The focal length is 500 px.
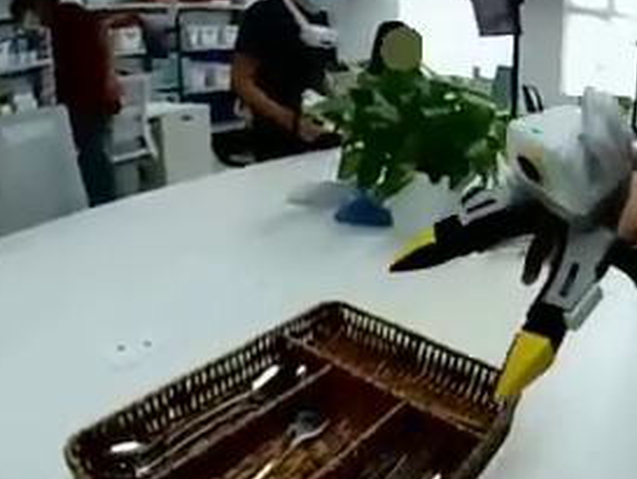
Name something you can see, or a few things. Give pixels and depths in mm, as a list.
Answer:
- potted plant [421,129]: 792 mm
- brown wicker basket [110,428]: 370 mm

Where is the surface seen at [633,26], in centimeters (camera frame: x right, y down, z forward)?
(338.4, -233.5, 413.0)

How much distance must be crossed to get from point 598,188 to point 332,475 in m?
0.278

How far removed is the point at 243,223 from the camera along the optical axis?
0.975m

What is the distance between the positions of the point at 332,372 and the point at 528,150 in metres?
0.281

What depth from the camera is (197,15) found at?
499.6 cm

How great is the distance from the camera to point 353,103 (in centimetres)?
85.2

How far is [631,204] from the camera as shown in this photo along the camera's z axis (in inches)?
11.45

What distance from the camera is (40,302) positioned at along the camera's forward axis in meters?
0.648

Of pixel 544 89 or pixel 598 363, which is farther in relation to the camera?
pixel 544 89

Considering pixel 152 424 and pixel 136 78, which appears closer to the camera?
pixel 152 424

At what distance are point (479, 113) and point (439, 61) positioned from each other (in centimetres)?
532.1

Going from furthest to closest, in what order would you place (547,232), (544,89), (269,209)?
(544,89) > (269,209) > (547,232)

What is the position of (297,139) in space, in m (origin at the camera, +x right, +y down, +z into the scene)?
(-0.068, -0.343, 1.662)

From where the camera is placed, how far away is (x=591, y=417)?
0.456 m

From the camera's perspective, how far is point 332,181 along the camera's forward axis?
4.048ft

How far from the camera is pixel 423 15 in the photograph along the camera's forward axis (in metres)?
5.506

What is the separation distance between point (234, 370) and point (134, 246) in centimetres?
47.0
